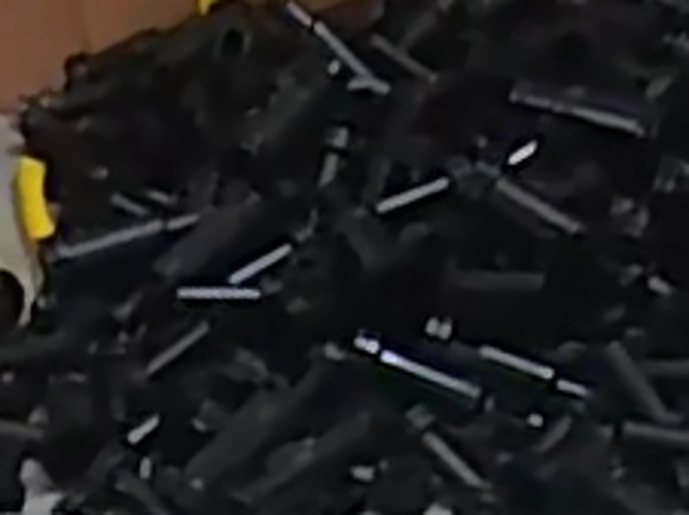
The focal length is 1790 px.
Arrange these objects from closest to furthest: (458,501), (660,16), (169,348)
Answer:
(458,501), (169,348), (660,16)

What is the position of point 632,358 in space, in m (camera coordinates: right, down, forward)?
(0.094, 0.033, 0.597)

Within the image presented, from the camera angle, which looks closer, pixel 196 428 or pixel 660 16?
pixel 196 428

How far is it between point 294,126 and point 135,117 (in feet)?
0.29

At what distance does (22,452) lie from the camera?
59.2 cm

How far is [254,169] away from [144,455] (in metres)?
0.13

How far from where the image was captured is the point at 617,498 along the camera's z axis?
54.0cm

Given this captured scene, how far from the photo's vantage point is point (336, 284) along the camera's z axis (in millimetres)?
626

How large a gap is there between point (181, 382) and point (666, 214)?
0.582ft

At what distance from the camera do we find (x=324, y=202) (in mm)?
673

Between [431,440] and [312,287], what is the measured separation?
0.264 feet

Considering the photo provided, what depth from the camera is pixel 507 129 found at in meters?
0.69

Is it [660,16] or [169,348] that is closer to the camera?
[169,348]

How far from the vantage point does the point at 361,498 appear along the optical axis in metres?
0.57

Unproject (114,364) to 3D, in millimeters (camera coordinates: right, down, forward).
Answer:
(-81, 37, 627)

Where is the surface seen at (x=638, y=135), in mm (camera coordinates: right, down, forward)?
(102, -42, 644)

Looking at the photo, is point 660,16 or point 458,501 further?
point 660,16

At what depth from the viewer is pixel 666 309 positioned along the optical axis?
618 mm

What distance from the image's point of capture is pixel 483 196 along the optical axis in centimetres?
63.3

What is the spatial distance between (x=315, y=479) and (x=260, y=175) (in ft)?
0.49

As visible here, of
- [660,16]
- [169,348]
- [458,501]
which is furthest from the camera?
[660,16]

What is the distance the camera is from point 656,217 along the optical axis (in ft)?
2.09

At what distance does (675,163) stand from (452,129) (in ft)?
0.30
